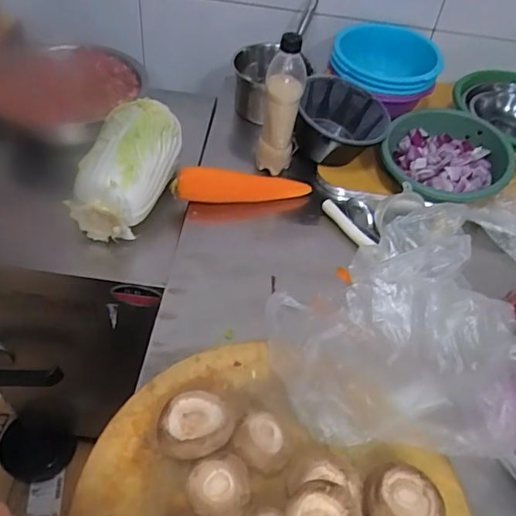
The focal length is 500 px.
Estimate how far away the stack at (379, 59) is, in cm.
94.9
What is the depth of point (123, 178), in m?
0.72
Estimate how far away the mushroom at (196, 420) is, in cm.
48.1
